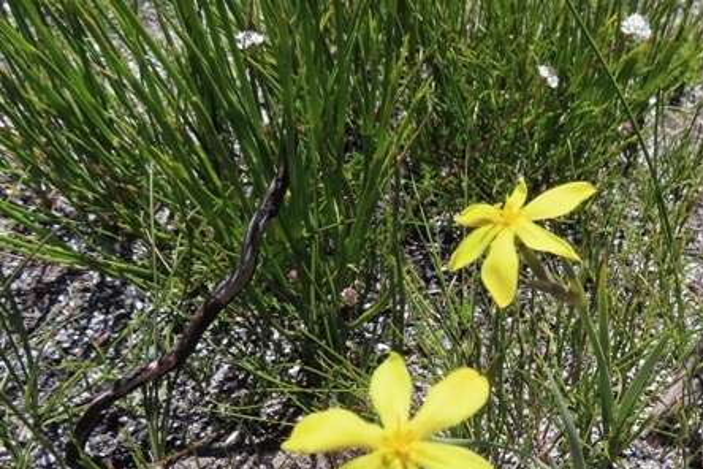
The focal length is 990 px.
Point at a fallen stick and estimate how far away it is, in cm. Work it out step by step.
Location: (192, 327)
Endpoints: (68, 463), (287, 178)
Size in the image = sqrt((287 - 68)^2 + (463 - 178)^2) = 359 px
True size ≈ 9.2 cm
Depth = focal length * true size / size in the image = 990 * 9.2 / 359 = 25.4 cm
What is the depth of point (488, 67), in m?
0.343
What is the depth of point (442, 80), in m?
0.339
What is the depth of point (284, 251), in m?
0.282
